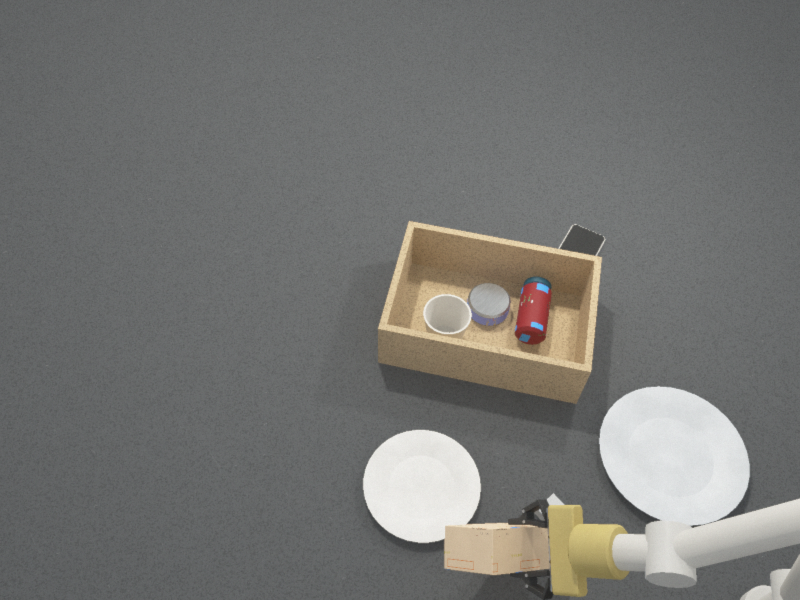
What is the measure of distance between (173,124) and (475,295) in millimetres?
859

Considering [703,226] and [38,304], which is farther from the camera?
[703,226]

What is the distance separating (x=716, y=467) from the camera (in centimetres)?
136.0

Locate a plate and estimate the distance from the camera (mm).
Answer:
(421, 485), 1328 mm

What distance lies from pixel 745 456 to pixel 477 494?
19.05 inches

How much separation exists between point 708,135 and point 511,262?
0.69 meters

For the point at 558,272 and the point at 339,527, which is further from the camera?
the point at 558,272

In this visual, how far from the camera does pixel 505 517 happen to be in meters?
1.30

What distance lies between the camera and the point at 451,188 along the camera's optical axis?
1.73m

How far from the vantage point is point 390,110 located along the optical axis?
1.88m

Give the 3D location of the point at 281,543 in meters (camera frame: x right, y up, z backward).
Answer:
(-0.196, -0.403, -1.269)

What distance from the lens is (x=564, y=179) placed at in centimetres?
175.9

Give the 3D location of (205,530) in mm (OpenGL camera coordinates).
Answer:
(-324, -384, -1279)

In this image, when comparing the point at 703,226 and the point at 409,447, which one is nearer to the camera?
the point at 409,447

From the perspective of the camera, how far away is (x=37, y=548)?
4.117 feet

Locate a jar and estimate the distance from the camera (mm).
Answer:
[533,311], 1471 mm

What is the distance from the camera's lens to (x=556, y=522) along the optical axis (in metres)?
1.10

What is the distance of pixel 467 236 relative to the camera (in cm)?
150.0

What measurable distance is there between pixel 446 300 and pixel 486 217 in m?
0.31
